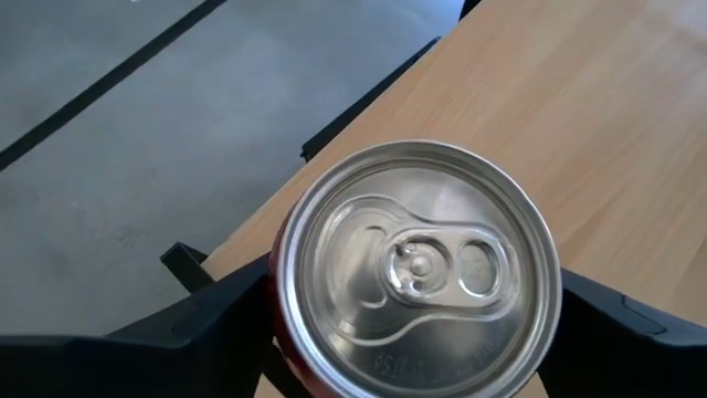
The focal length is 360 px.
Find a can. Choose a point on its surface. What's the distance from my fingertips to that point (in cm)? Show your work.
Where the fingertips would meet: pixel (389, 265), depth ≈ 11.0 cm
Can: pixel (415, 263), depth ≈ 7.5 cm
Forward = object depth − fingertip depth = 7.5 − 11.0 = -3.5 cm
Right of the fingertips ≈ 0.2 cm
Down from the fingertips ≈ -0.6 cm
Total distance = √(forward² + right² + down²) = √((-3.5)² + 0.2² + (-0.6)²) = 3.6 cm
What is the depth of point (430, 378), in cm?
6.7
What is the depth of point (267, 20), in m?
1.477
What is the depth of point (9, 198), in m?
1.216
